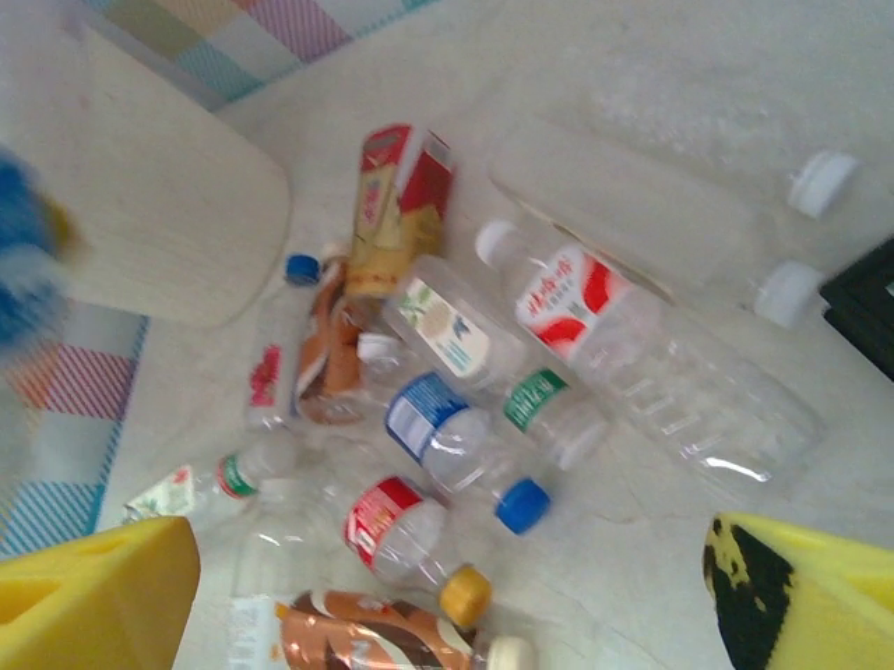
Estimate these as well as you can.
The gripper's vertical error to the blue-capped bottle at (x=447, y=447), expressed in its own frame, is 0.14 meters down.
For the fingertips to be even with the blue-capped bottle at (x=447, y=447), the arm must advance 0.20 meters.
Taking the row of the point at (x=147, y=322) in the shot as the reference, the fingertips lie below it.
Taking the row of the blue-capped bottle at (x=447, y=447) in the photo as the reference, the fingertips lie below it.
